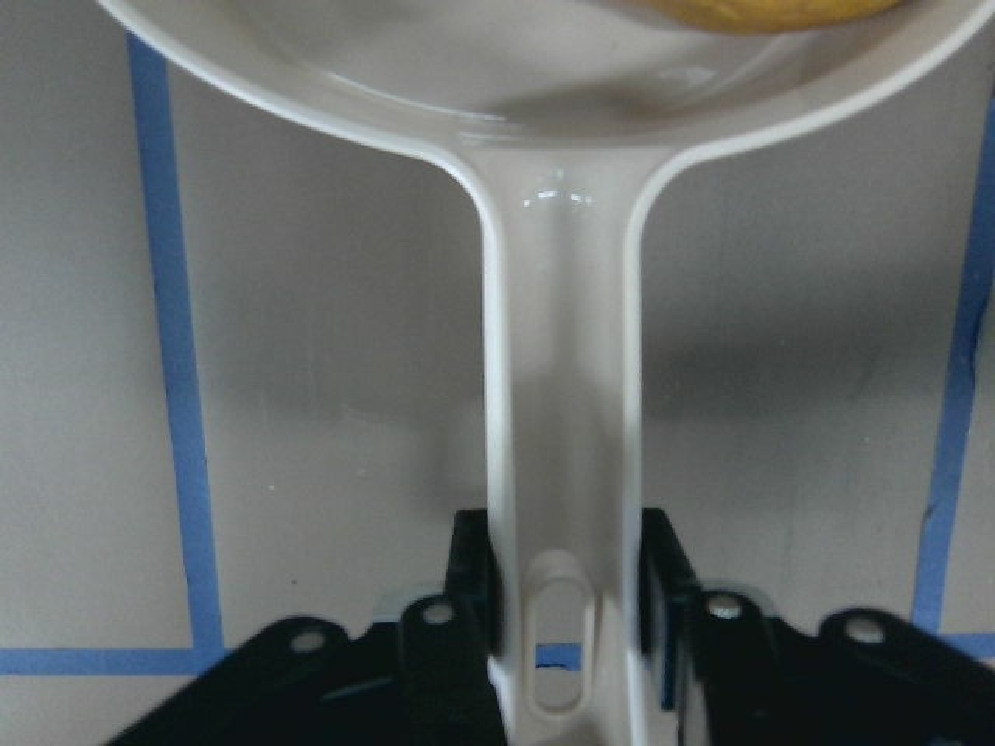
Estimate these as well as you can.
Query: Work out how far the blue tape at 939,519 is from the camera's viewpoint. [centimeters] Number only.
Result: 23.9
